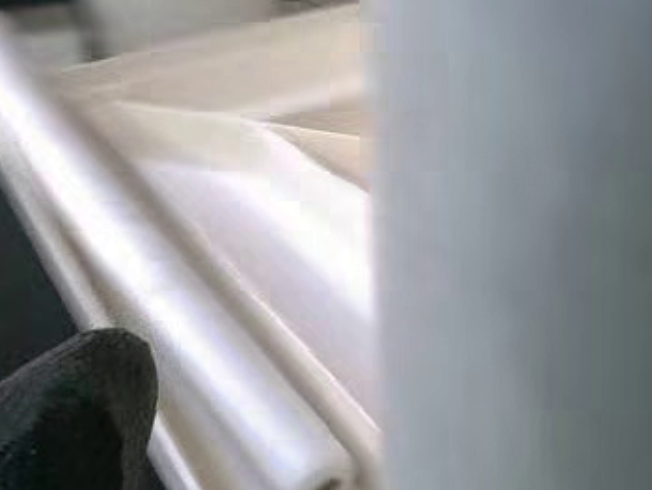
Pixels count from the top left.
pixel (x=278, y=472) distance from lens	185 millimeters.
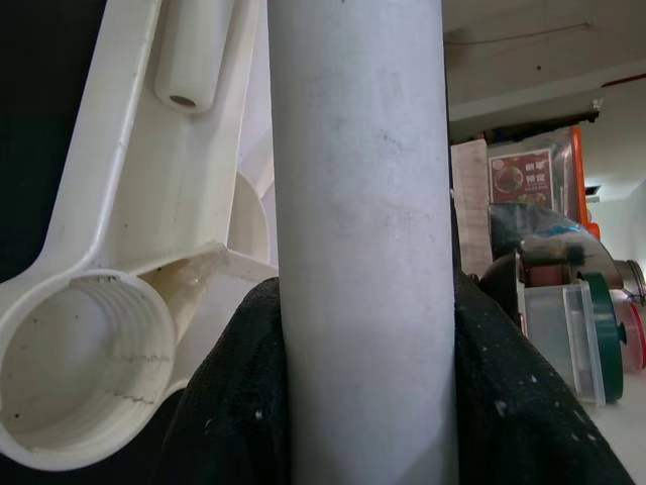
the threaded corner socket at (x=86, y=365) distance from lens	126 millimeters.
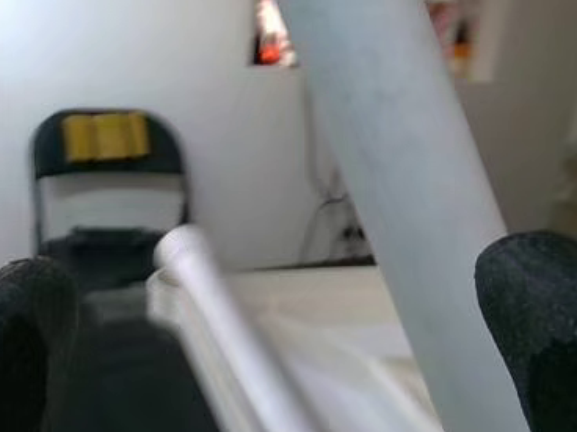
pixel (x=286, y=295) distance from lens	556 millimeters.
